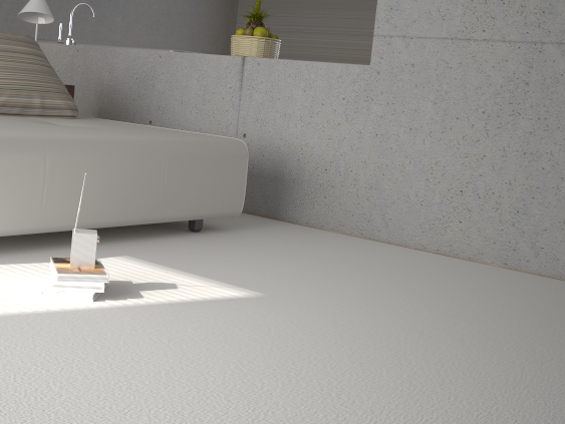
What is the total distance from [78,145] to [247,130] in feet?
6.36

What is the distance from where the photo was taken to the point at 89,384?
2.33 metres

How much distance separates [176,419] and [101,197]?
2.11m

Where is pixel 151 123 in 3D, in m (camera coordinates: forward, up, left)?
(6.27, 0.63, 0.94)

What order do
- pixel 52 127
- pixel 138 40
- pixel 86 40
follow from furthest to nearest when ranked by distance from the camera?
pixel 138 40 > pixel 86 40 > pixel 52 127

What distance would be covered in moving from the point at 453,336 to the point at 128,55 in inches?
152

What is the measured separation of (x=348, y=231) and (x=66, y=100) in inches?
74.2

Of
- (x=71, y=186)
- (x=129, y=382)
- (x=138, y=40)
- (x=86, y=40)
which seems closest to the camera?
(x=129, y=382)

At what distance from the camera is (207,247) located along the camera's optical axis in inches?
175

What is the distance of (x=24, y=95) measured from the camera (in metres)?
5.07

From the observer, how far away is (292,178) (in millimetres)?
5566

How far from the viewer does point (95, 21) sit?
29.7 feet

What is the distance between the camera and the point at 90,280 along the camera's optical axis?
10.4ft

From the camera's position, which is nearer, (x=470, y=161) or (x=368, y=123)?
(x=470, y=161)

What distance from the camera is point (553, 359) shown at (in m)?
3.11

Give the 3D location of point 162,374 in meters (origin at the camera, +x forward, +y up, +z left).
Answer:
(2.48, -0.45, 0.34)

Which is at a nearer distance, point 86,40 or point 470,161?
point 470,161

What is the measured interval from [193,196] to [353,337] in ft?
5.83

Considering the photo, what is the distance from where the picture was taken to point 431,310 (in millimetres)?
3631

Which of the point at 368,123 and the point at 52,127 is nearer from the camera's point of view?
the point at 52,127

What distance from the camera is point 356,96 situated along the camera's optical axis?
5270mm

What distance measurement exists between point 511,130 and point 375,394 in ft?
8.48

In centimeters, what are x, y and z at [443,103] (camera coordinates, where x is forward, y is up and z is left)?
(496, 60, -88)
